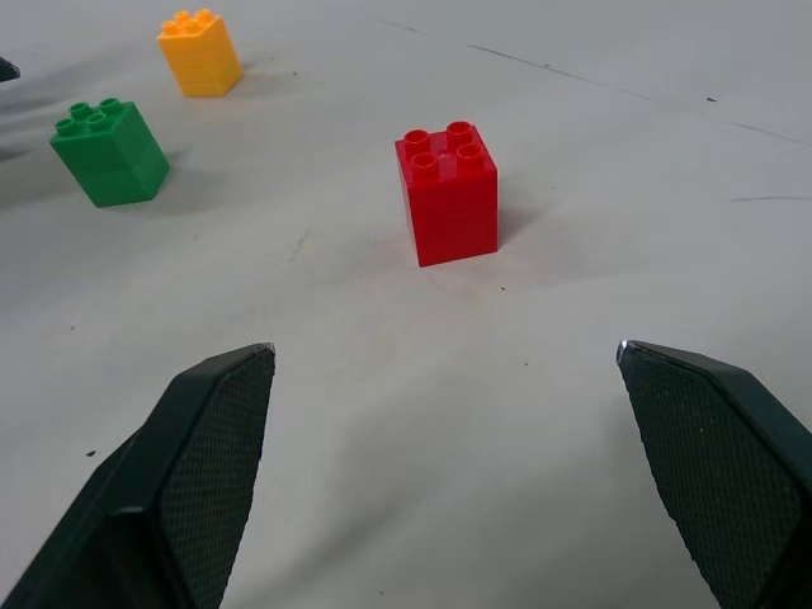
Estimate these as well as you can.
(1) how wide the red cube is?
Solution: 0.030m
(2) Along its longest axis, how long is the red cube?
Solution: 0.045m
